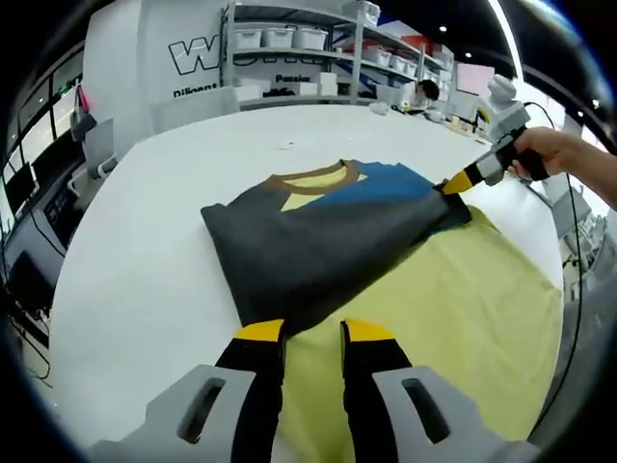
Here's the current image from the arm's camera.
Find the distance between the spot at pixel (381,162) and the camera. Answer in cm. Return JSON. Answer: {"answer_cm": 34.9}
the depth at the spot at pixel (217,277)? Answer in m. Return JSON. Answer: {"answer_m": 0.154}
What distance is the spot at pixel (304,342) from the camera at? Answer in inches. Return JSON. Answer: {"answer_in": 4.6}
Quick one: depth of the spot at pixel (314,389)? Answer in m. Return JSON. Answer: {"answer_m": 0.094}
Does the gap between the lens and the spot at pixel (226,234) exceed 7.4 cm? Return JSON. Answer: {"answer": true}
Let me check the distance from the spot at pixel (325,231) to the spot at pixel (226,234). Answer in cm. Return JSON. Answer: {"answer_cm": 8.6}
